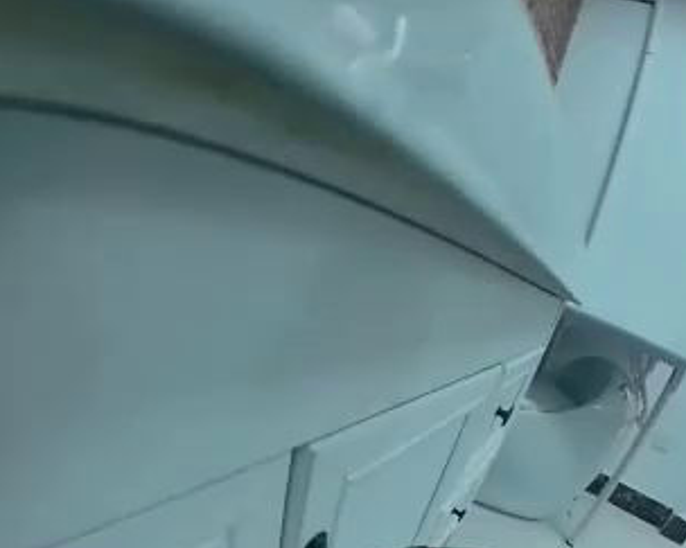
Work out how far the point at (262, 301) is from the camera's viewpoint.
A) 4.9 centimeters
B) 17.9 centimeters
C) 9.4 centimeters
C) 9.4 centimeters
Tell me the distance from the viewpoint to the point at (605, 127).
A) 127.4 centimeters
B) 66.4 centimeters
A) 127.4 centimeters
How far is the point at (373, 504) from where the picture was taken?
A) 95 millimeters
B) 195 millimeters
B) 195 millimeters
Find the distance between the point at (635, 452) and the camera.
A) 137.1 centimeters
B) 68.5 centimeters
B) 68.5 centimeters
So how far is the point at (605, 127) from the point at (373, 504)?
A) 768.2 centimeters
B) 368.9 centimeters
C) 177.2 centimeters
C) 177.2 centimeters
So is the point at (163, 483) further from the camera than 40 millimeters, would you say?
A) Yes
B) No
A) Yes
